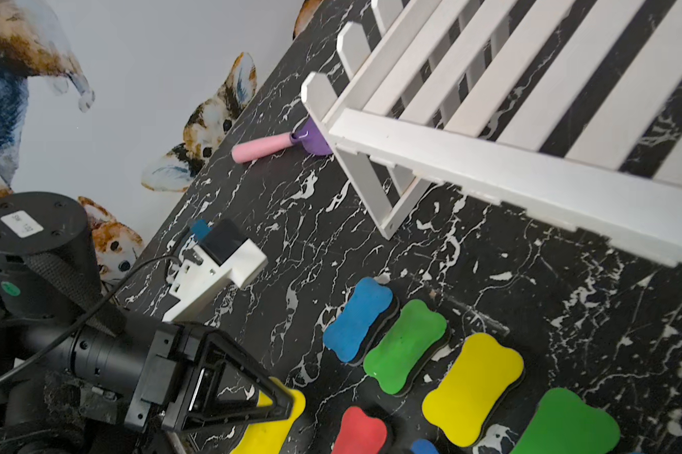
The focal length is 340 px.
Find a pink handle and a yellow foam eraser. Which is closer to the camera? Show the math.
Pink handle: pixel (260, 148), depth: about 49.1 cm
Yellow foam eraser: pixel (487, 367), depth: about 23.5 cm
Depths: 23.5 < 49.1
Closer: yellow foam eraser
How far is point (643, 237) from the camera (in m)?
0.119
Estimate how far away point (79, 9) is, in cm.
46.9
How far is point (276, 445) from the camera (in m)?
0.270
